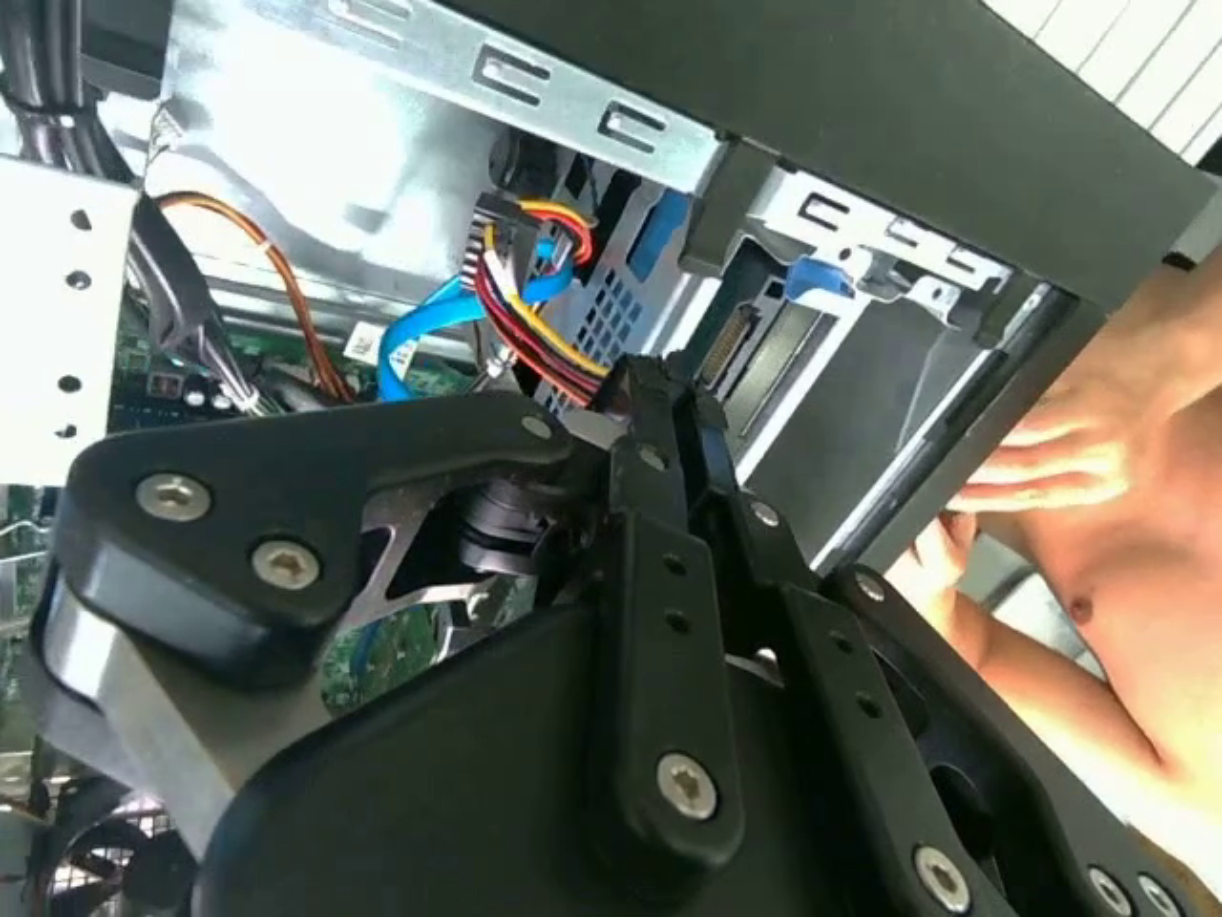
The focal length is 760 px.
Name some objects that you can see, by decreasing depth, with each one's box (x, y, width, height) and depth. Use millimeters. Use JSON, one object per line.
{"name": "black computer fan", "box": [40, 778, 157, 139], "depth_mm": 330}
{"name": "green circuit board", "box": [111, 329, 363, 101], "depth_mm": 274}
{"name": "orange cable", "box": [157, 191, 194, 210], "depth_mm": 263}
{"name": "blue flat cable", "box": [378, 239, 195, 162], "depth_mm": 200}
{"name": "black cable bundle", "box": [0, 0, 258, 409], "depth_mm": 118}
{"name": "white metal bracket", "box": [0, 155, 137, 330], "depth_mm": 112}

